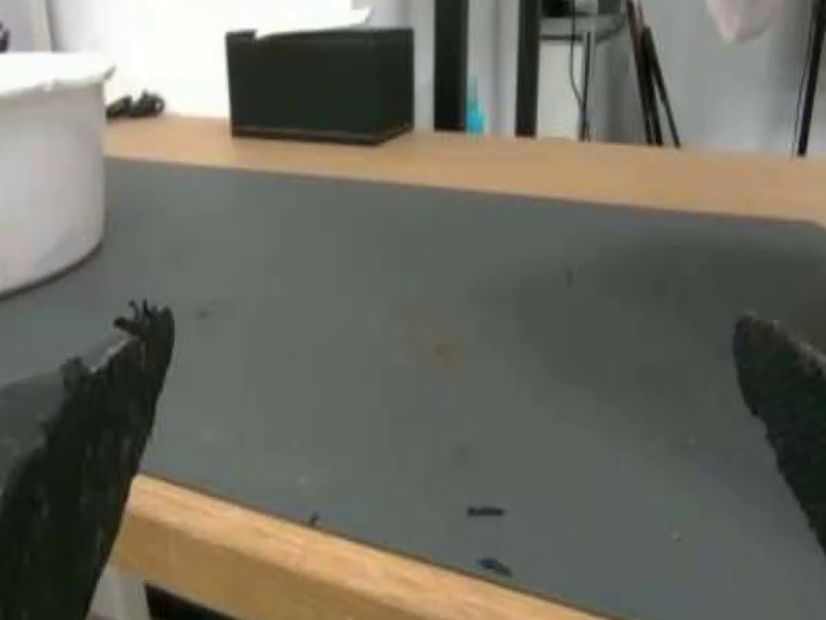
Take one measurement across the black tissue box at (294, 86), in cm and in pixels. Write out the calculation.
Real size ≈ 22.6 cm
Edges: (228, 88), (412, 85)
Size in the image = √((412 − 228)² + (88 − 85)²) = 184 px
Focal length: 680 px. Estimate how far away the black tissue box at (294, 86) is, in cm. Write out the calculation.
Depth = focal length × real size / size in the image = 680 × 22.6 / 184 = 83.5 cm
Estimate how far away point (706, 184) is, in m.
0.63
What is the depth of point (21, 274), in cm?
43.0
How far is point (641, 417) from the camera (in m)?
0.30
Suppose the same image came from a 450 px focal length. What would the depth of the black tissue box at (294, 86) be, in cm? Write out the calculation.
Depth = focal length × real size / size in the image = 450 × 22.6 / 184 = 55.3 cm
